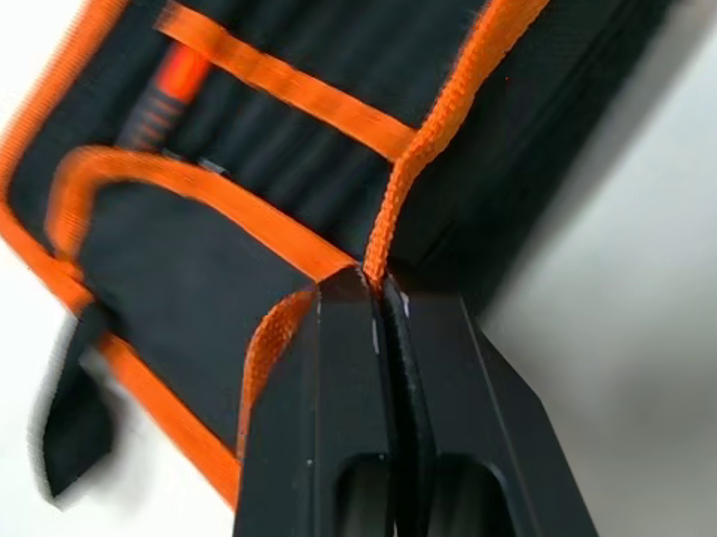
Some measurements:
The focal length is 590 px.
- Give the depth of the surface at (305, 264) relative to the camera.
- 14.3 centimetres
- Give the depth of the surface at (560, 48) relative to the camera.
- 11.9 centimetres
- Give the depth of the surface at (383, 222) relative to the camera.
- 10.5 centimetres
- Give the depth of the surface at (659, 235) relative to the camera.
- 12.0 centimetres
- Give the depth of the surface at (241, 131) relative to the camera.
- 16.4 centimetres
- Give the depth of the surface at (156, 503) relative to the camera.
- 15.5 centimetres
